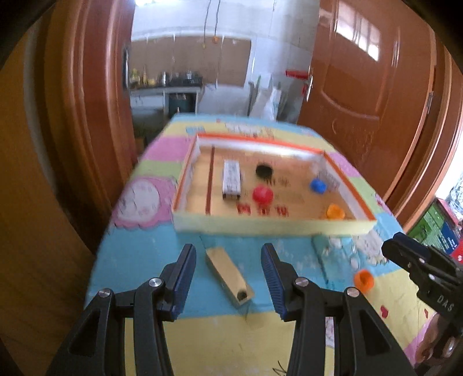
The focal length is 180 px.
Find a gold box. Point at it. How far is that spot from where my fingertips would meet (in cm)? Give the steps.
Where the fingertips would meet: at (229, 248), depth ≈ 13.1 cm
Gold box: at (230, 278), depth ≈ 14.8 cm
Ahead = object depth - fingertip depth = 14.8 - 13.1 = 1.7 cm
Right of the fingertips ≈ 0.1 cm
Down from the fingertips ≈ 3.3 cm
Distance = √(ahead² + right² + down²) = √(1.7² + 0.1² + 3.3²) = 3.7 cm
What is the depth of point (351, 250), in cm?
20.2
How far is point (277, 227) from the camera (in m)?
0.20
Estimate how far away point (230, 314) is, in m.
0.14
